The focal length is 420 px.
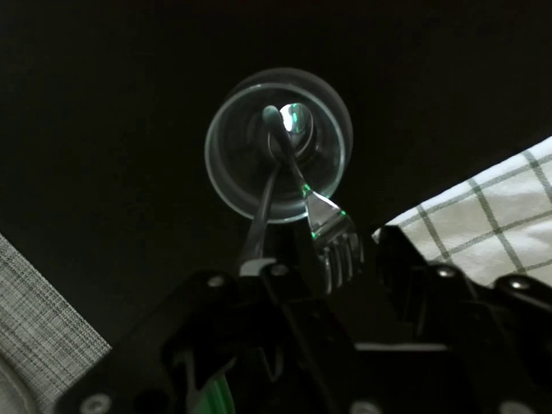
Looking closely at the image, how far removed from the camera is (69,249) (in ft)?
1.162

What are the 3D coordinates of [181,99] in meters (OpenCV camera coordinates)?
(-0.071, -0.081, 0.313)

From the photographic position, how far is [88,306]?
368 millimetres

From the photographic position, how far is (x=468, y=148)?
12.02 inches

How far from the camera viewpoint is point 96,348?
0.378 metres

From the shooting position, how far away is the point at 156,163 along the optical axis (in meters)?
0.328

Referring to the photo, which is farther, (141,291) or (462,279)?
(141,291)

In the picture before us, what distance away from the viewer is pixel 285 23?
0.294 meters

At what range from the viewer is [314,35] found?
11.58 inches

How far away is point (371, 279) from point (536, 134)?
15.4cm

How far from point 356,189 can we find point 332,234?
13.8 centimetres

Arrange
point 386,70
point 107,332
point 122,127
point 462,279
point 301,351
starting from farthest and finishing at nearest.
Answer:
point 107,332
point 122,127
point 386,70
point 462,279
point 301,351

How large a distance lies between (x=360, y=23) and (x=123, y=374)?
10.82 inches

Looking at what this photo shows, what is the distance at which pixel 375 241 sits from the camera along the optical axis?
1.076ft

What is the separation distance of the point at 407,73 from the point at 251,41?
111 millimetres

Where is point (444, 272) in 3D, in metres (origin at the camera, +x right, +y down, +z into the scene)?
(0.051, 0.020, 0.129)

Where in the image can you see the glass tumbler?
[219, 163]

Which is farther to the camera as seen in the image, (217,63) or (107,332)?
(107,332)
